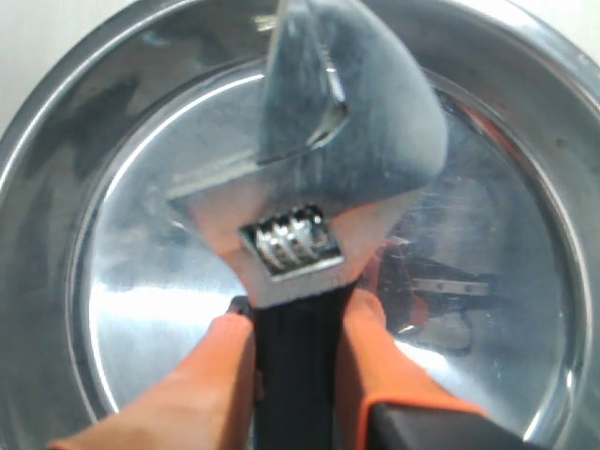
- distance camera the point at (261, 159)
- The distance between the lens and the point at (261, 159) is 8.3 centimetres.
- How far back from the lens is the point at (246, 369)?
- Along the camera's viewing axis, the point at (246, 369) is 8.0 centimetres out.
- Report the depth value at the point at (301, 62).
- From the viewpoint of this photo, the point at (301, 62) is 7.5 centimetres away.
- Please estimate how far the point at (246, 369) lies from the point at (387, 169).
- Going straight from the point at (246, 369) to the point at (387, 169) covers 4.4 centimetres.
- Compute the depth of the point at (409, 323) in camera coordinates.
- From where the picture was taken, the point at (409, 323) is about 18.0 centimetres away.
